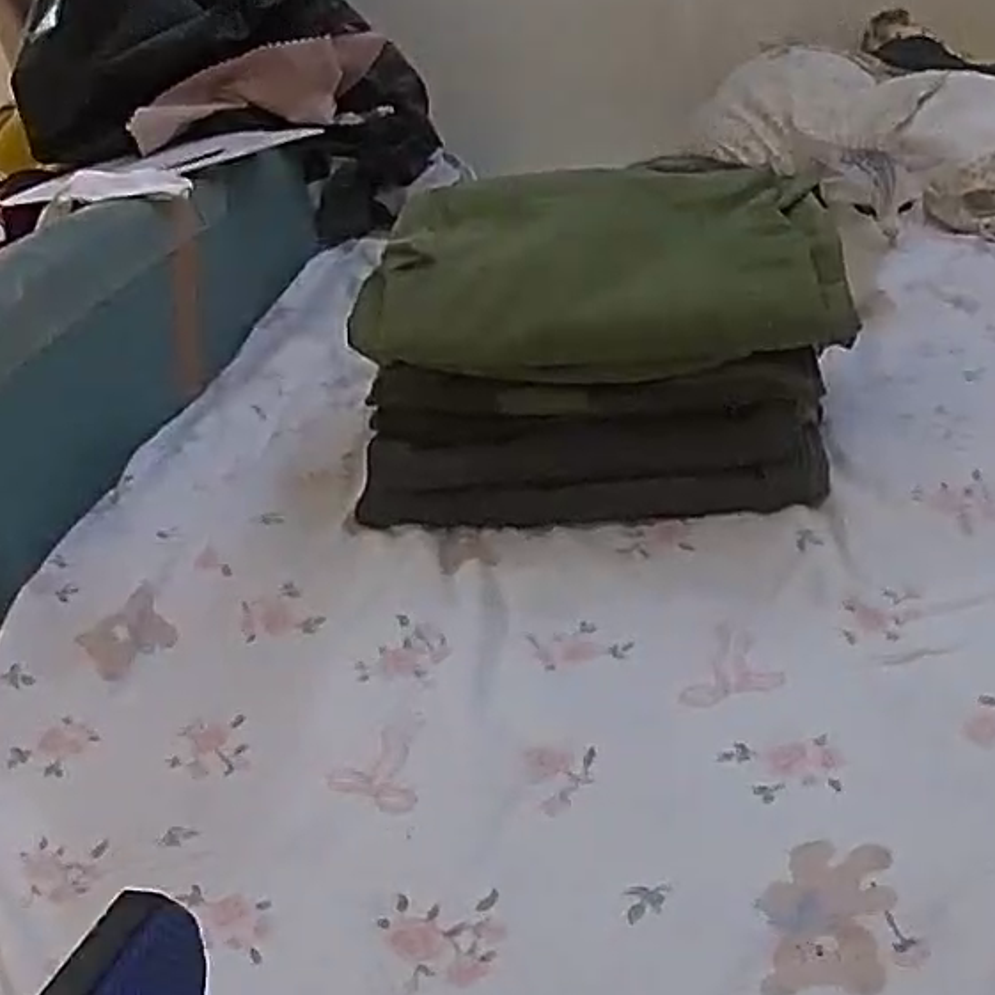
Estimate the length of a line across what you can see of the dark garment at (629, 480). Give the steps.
Real size ≈ 28.3 cm
Opposite edges: (359, 501), (828, 466)
Size in pixels = sqrt((828 - 359)^2 + (501 - 466)^2) = 470 px
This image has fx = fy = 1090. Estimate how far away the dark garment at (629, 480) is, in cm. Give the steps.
Distance = focal length * real size / size in pixels = 1090 * 28.3 / 470 = 65.6 cm
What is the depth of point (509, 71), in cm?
153.8
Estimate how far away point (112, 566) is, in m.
0.627
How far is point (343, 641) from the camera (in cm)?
57.7
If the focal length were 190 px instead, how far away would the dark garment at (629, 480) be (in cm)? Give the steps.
Distance = focal length * real size / size in pixels = 190 * 28.3 / 470 = 11.4 cm
